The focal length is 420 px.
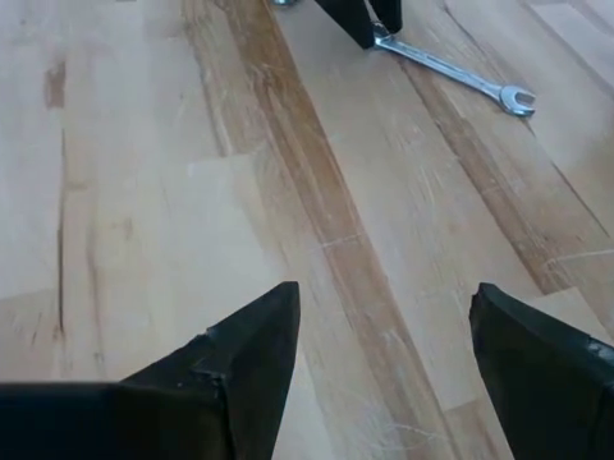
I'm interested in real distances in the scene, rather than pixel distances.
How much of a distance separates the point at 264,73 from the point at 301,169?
0.084m

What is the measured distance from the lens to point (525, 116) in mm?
251

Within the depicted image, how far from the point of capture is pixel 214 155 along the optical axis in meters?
0.221

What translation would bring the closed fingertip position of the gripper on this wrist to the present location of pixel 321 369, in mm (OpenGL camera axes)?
(-15, -35, -51)

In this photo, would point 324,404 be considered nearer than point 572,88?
Yes

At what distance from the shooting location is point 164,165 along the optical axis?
21.5 centimetres

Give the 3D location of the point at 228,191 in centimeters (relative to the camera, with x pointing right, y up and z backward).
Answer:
(-3.8, 1.9, -20.7)

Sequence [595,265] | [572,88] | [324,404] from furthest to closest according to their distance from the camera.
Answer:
[572,88] > [595,265] > [324,404]

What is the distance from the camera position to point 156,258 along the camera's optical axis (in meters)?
0.184

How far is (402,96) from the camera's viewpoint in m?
0.256

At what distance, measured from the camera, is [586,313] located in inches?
6.86

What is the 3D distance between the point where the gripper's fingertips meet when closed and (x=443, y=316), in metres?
0.077

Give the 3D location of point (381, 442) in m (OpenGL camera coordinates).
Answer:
(0.027, -0.076, -0.144)

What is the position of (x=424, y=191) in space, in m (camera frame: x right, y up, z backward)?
(0.062, 0.020, -0.212)

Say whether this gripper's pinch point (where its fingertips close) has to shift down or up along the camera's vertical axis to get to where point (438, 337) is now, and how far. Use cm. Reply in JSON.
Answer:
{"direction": "down", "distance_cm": 2.6}

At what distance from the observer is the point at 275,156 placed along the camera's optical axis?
8.74 inches

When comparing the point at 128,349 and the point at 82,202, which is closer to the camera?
the point at 128,349

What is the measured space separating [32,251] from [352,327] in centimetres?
13.9

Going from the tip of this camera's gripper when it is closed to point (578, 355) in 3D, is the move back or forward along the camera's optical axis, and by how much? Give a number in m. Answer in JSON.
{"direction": "back", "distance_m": 0.046}

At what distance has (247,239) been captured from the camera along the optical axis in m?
0.191

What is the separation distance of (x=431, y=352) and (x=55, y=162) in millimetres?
198

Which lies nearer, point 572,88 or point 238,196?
point 238,196

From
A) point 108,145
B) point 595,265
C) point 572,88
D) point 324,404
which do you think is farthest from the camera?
point 572,88

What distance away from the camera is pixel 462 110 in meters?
0.251

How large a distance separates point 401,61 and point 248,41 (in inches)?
4.08

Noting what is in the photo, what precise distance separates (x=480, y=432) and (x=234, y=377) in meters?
0.123

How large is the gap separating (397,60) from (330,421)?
0.764 feet
